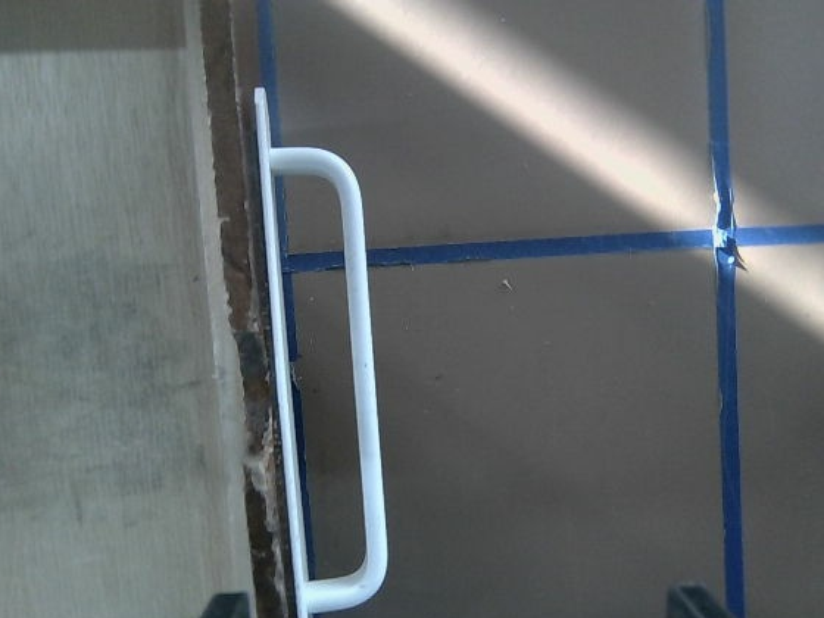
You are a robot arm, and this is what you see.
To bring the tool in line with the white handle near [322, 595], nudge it left.
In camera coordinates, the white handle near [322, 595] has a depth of 24.6 centimeters.
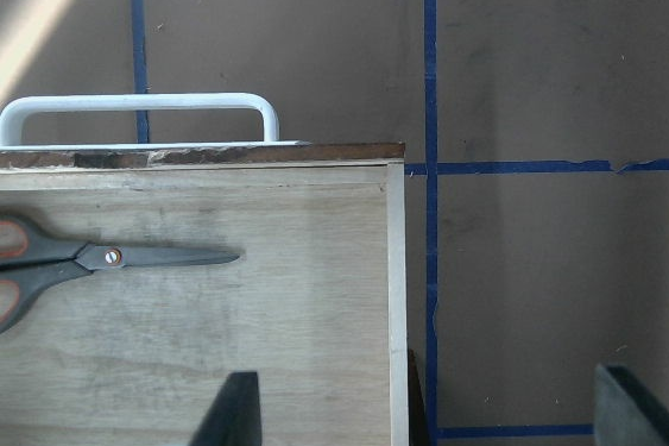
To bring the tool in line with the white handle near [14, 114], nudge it left.
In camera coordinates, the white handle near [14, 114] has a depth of 32.5 centimeters.
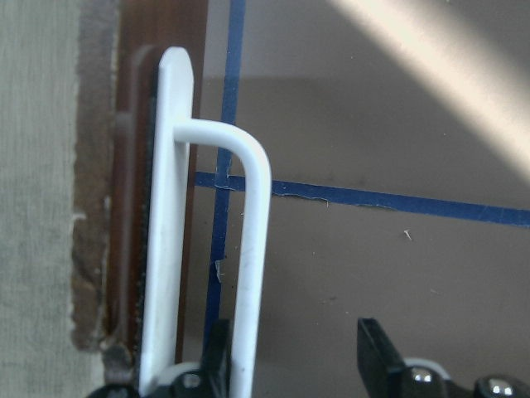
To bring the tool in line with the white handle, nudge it left.
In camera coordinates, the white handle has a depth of 11.3 centimeters.
